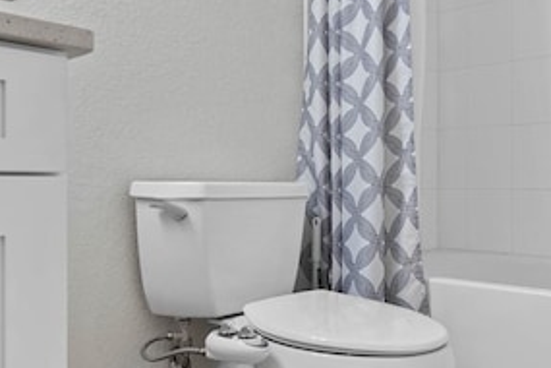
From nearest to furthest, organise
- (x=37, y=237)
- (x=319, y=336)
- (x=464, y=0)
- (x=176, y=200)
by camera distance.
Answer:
(x=37, y=237), (x=319, y=336), (x=176, y=200), (x=464, y=0)

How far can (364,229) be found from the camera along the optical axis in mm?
1725

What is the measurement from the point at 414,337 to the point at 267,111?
0.91 meters

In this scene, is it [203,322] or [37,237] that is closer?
[37,237]

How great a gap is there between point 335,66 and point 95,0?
26.1 inches

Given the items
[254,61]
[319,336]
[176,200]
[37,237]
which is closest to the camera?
[37,237]

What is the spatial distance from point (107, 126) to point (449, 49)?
4.92 ft

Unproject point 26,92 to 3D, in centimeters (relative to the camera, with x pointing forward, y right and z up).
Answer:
(78, -28, 11)

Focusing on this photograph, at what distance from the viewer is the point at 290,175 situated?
1.97 metres

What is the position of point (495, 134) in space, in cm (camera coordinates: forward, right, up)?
(234, 86, 19)

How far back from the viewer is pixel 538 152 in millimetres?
2204

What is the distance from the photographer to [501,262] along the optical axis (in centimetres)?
222

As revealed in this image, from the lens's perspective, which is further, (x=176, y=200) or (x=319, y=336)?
(x=176, y=200)

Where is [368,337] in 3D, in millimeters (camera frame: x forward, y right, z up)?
(1228, 185, -299)

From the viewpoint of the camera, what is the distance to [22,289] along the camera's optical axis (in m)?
0.77

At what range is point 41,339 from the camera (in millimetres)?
786

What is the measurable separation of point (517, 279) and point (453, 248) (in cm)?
33

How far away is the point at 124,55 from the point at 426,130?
4.35 feet

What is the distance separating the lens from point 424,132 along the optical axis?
98.7 inches

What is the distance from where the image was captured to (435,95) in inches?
101

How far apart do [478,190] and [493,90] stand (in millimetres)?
400

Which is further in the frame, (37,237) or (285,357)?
(285,357)

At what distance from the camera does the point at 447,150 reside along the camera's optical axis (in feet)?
8.30
